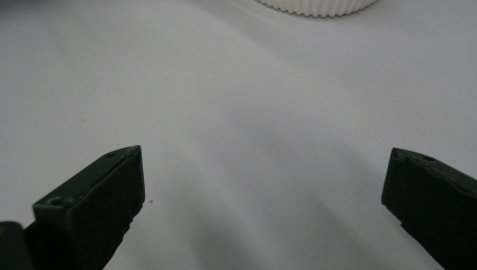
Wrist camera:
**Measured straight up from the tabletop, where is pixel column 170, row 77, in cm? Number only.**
0

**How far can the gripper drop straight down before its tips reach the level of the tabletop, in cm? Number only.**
2

